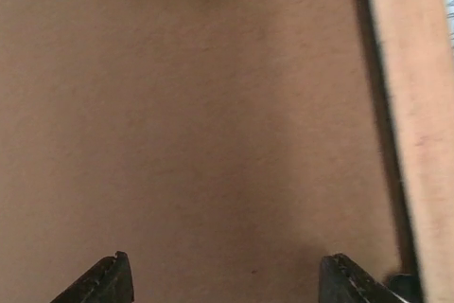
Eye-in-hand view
**Question:** Would a 1 in advance of the TCP along its approach vector fall short of the brown backing board at (419,64)?
**Answer:** No

**Question:** Tell me the sideways offset of the brown backing board at (419,64) relative to the end effector. Use inches.
**Answer:** 1.6 in to the right

**Question:** In the gripper's camera frame: up or down to point at the brown backing board at (419,64)?
**Answer:** Up

